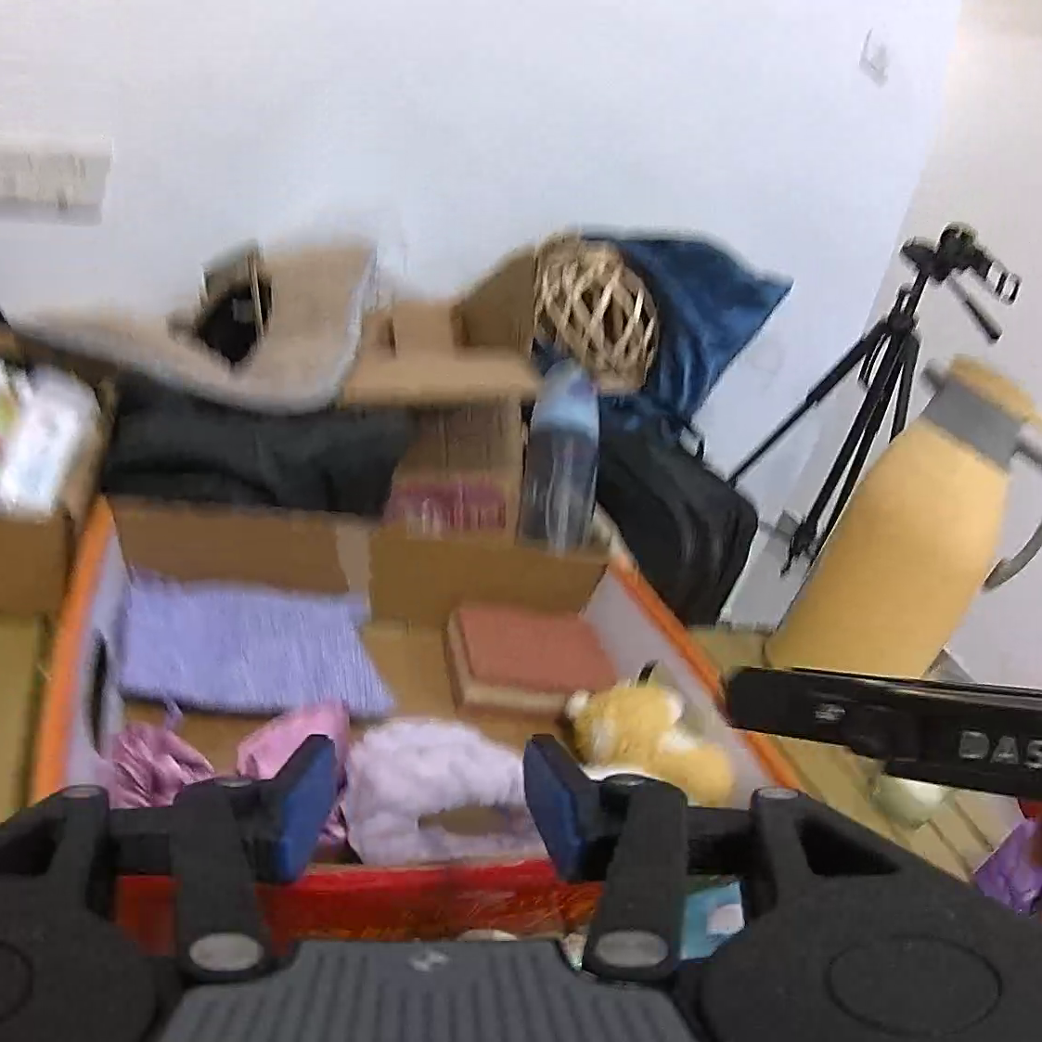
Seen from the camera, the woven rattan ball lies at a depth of 0.824 m.
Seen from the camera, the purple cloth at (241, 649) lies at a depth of 0.336 m.
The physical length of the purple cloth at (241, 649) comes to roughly 0.127 m.
